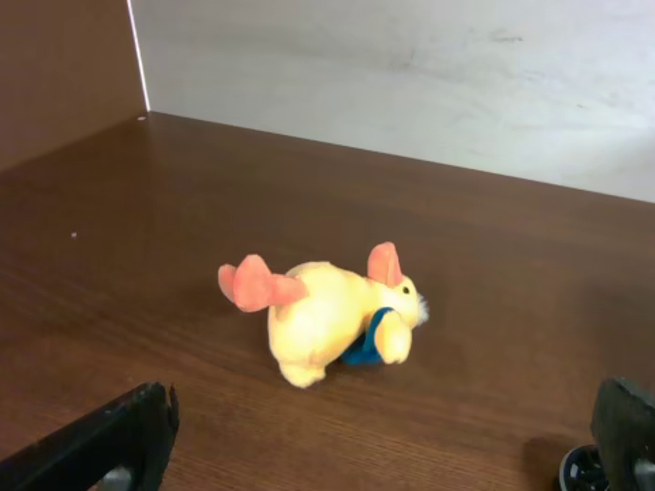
how do i move the hand so it points straight at the black wheel at x=580, y=468, left/right and up/down
(in mm) Count right and up as positive.
[103, -138]
Compute the distance along the gripper's forward axis from the finger tips to the black wheel at x=580, y=468. (in mm)
88
